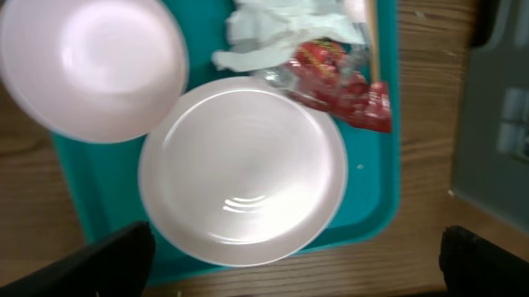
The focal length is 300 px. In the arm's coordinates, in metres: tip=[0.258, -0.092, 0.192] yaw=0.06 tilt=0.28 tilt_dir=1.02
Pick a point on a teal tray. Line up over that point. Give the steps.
Teal tray: pixel (99, 166)
Where the gripper would land: (263, 119)
Error right in the image ≈ -0.149 m
Error up in the image ≈ -0.039 m
Image right, in the arm's axes = (cos(yaw), sin(yaw)) = (cos(0.06), sin(0.06)) = (0.998, 0.060)
Image up, in the arm's axes = (-sin(yaw), cos(yaw)) = (-0.060, 0.998)
Move = error right × image right + error up × image up = -0.149 × (0.998, 0.060) + (-0.039) × (-0.060, 0.998) = (-0.146, -0.048) m
Goal = tip + move = (0.258, -0.092) + (-0.146, -0.048) = (0.112, -0.140) m
Distance to move = √((-0.146)² + (-0.048)²) = 0.154 m
Lined up to begin with (within 0.02 m)? 0.154 ≥ 0.02, so no
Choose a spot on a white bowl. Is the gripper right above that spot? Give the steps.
White bowl: pixel (94, 57)
Where the gripper would land: (263, 119)
Error right in the image ≈ -0.138 m
Error up in the image ≈ 0.057 m
Image right, in the arm's axes = (cos(yaw), sin(yaw)) = (cos(0.06), sin(0.06)) = (0.998, 0.060)
Image up, in the arm's axes = (-sin(yaw), cos(yaw)) = (-0.060, 0.998)
Move = error right × image right + error up × image up = -0.138 × (0.998, 0.060) + 0.057 × (-0.060, 0.998) = (-0.141, 0.049) m
Goal = tip + move = (0.258, -0.092) + (-0.141, 0.049) = (0.117, -0.043) m
Distance to move = √((-0.141)² + 0.049²) = 0.149 m
Lined up (within 0.02 m)? 0.149 ≥ 0.02, so no
